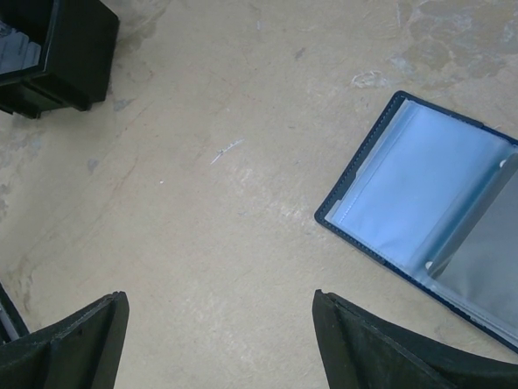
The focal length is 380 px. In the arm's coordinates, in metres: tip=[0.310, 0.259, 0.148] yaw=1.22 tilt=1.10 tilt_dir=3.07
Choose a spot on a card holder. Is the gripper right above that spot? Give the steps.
Card holder: at (459, 205)
Going straight down, the gripper lands at: (315, 290)
Error right in the picture ≈ 0.092 m
Error up in the picture ≈ 0.048 m
Picture right, in the arm's axes = (cos(yaw), sin(yaw)) = (cos(1.22), sin(1.22)) = (0.344, 0.939)
Picture up, in the arm's axes = (-sin(yaw), cos(yaw)) = (-0.939, 0.344)
Move = error right * picture right + error up * picture up = 0.092 * (0.344, 0.939) + 0.048 * (-0.939, 0.344) = (-0.013, 0.103) m
New position = tip + move = (0.310, 0.259) + (-0.013, 0.103) = (0.297, 0.362) m
Length of the move = sqrt((-0.013)^2 + 0.103^2) = 0.104 m
Lined up (within 0.02 m)? 0.104 >= 0.02, so no
